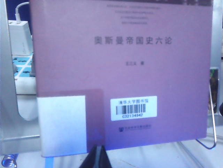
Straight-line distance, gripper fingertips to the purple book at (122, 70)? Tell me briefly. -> About 6.1 centimetres from the purple book at (122, 70).
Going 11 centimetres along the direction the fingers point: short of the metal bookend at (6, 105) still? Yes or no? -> No.
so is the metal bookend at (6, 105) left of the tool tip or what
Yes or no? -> Yes.
